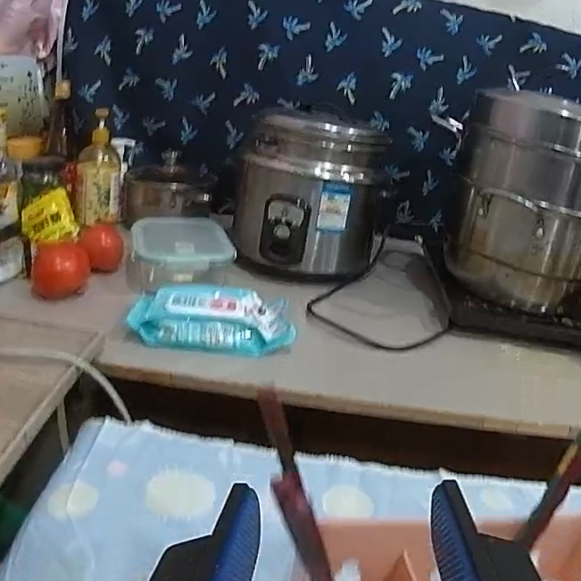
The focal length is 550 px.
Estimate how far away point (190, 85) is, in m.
0.998
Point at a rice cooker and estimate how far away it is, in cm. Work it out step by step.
Location: (309, 217)
Edge pixels: (306, 277), (318, 112)
Span in pixels = √((318 - 306)² + (277 - 112)²) = 165 px
Real span ≈ 26.0 cm
Depth = focal length × real span / span in pixels = 550 × 26.0 / 165 = 86.7 cm
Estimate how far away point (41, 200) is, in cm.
79.6
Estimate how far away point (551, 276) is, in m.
0.778
